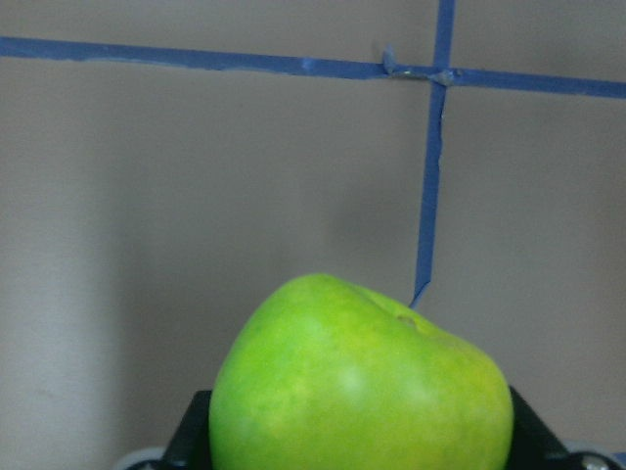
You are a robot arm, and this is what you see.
Measured in 3D, the distance from the spot at (67, 245) to the spot at (113, 193) is 39 mm.
The estimated depth of the spot at (423, 244) from the camera is 280 mm.
The spot at (570, 113) lies at roughly 284 mm from the camera.
When the spot at (405, 370) and the spot at (113, 193) are compared by camera distance, the farther is the spot at (113, 193).
The distance from the camera to the spot at (262, 19) comes out to 256 mm.
